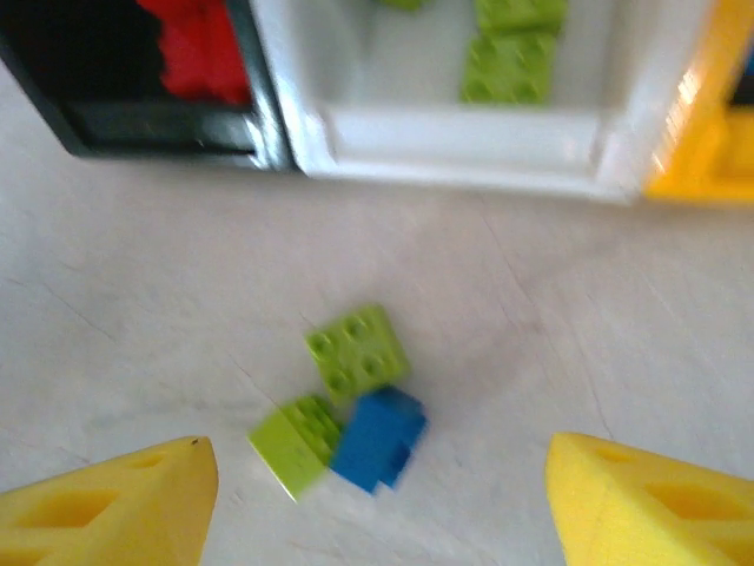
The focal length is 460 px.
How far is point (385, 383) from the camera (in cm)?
19.7
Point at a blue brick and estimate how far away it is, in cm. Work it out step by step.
Position in the image: (389, 421)
Opposite edges: (357, 485), (401, 392)
Size in pixels = sqrt((401 - 357)^2 + (485 - 392)^2) = 103 px
Physical size: about 3.9 cm
Distance = focal length * physical size / size in pixels = 460 * 3.9 / 103 = 17.4 cm
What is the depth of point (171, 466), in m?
0.076
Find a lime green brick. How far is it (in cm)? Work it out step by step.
Position in the image: (357, 350)
Opposite edges: (320, 372), (394, 337)
Size in pixels = sqrt((394 - 320)^2 + (372 - 337)^2) = 82 px
Physical size: about 3.3 cm
Distance = focal length * physical size / size in pixels = 460 * 3.3 / 82 = 18.5 cm
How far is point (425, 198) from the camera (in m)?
0.198
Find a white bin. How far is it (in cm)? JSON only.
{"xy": [368, 73], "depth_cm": 20.5}
